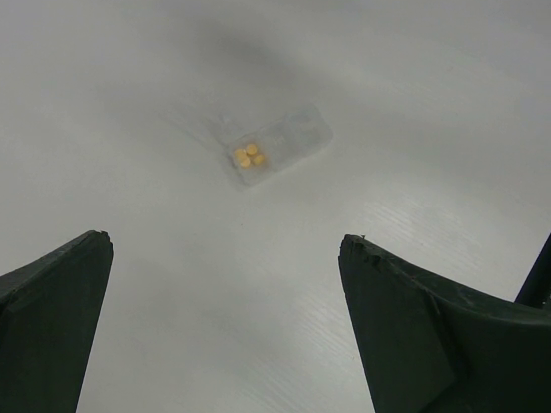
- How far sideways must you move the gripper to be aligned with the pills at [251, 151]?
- Right 2.1 centimeters.
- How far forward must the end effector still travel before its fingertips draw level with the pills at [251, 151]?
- 17.5 centimeters.
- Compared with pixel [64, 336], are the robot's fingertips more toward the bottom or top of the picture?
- Top.
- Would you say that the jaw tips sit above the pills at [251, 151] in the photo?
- No.
